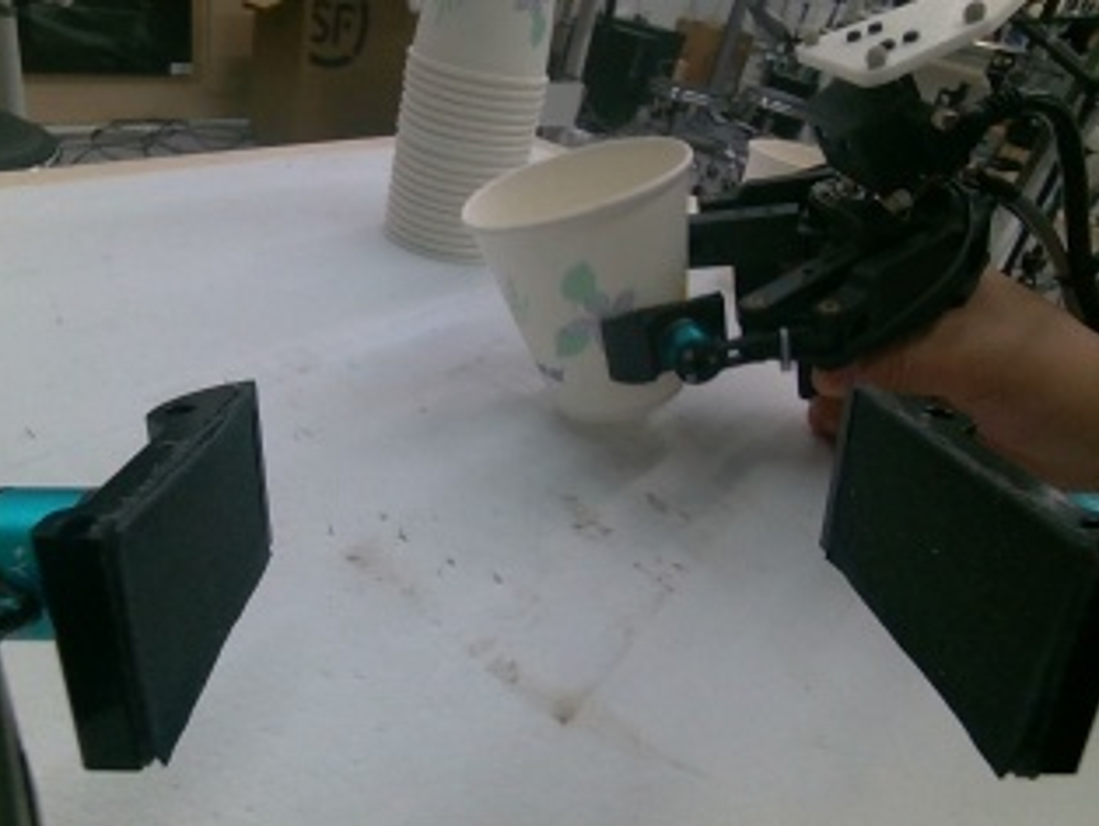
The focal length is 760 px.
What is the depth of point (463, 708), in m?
0.178
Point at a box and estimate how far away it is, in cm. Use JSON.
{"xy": [327, 43], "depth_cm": 248.3}
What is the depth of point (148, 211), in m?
0.382
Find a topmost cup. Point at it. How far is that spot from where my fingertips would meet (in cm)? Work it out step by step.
Where the fingertips would meet: at (544, 469), depth ≈ 11.4 cm
Topmost cup: at (488, 36), depth ≈ 34.7 cm
Forward = object depth - fingertip depth = 34.7 - 11.4 = 23.3 cm
Right of the fingertips ≈ -0.6 cm
Down from the fingertips ≈ -18.3 cm
Straight-line distance = √(forward² + right² + down²) = √(23.3² + (-0.6)² + (-18.3)²) = 29.6 cm
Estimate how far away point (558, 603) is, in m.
0.212
